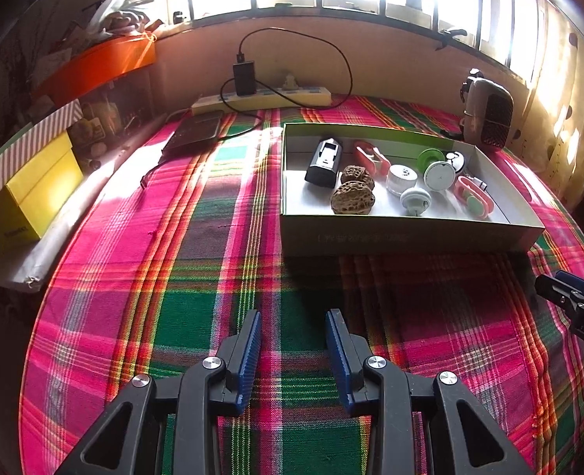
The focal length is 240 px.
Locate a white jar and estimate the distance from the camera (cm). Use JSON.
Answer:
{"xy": [401, 178], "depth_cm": 18.8}

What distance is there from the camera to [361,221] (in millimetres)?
131

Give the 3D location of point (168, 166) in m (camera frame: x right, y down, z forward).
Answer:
(-0.148, -0.088, 0.254)

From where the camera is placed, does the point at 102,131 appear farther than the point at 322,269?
Yes

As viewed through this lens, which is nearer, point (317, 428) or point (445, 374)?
point (445, 374)

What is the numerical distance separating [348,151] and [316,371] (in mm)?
218

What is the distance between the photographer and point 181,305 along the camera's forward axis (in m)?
0.13

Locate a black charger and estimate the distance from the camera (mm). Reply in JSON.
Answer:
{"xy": [244, 79], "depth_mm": 369}

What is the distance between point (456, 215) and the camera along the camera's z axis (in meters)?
0.18

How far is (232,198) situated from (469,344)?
0.21m

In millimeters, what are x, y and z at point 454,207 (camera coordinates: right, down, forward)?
(155, -32, 192)

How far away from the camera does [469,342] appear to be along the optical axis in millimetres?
108

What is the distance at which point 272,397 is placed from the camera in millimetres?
98

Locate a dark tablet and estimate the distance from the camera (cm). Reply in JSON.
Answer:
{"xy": [195, 132], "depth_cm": 29.3}

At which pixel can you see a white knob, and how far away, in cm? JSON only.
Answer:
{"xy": [414, 199], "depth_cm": 16.8}

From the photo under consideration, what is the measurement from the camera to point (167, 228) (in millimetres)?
180

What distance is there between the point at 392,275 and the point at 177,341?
0.14 meters

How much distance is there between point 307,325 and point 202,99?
0.47 metres

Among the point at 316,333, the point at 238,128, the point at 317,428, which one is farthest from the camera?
the point at 238,128

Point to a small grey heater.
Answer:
(487, 110)

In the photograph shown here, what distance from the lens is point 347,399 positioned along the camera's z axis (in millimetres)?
64

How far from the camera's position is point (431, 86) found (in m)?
0.44

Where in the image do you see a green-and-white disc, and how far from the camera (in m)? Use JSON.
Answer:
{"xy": [434, 170], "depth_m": 0.192}
